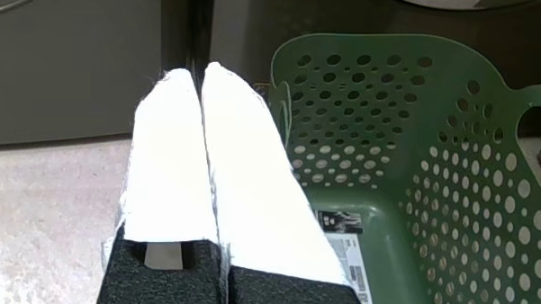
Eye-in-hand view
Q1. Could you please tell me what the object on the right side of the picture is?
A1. A green plastic basket with holes

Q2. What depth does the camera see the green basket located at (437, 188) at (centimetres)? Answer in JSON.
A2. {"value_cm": 85.5}

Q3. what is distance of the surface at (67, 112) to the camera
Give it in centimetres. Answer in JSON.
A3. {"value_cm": 90.7}

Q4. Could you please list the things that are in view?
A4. In view are white and black gripper fingers, a green basket with a label inside, a grey panel and a light speckled surface.

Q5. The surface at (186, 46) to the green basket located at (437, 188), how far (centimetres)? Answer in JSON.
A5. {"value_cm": 41.2}

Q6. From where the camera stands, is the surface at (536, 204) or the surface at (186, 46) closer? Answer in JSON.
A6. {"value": "surface at (536, 204)"}

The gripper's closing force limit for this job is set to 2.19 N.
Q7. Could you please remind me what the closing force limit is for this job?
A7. The closing force limit is 2.19 N.

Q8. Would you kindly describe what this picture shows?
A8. Two white-tipped gripper fingers with black lower parts are held beside a green perforated plastic basket on a light speckled surface, with a grey panel behind.

